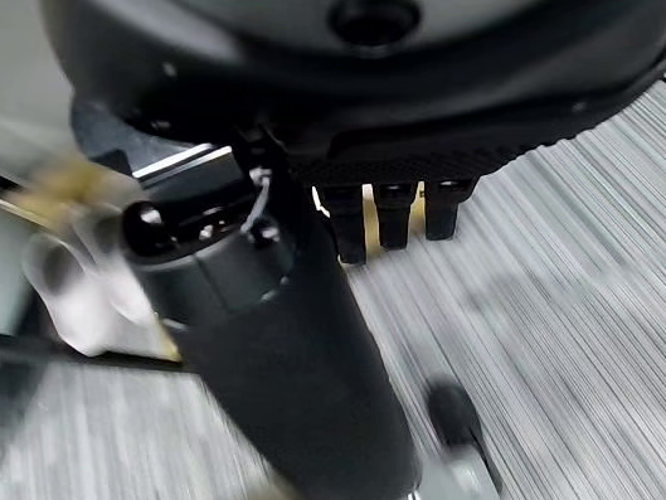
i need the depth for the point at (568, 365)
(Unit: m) About 0.526 metres.
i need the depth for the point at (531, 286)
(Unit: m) About 0.588 metres.
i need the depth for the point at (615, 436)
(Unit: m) About 0.490 metres.
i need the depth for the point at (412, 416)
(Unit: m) About 0.581 metres.
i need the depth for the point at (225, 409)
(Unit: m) About 0.063 metres.
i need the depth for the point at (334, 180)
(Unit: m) About 0.072 metres.
